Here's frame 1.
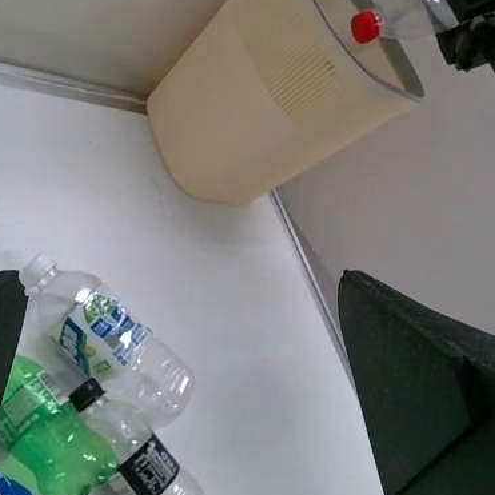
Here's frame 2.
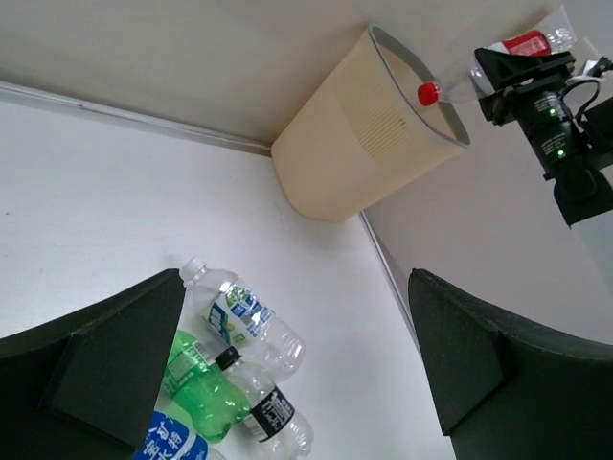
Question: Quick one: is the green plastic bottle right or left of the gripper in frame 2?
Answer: Left

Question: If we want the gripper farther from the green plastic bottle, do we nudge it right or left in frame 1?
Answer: Right

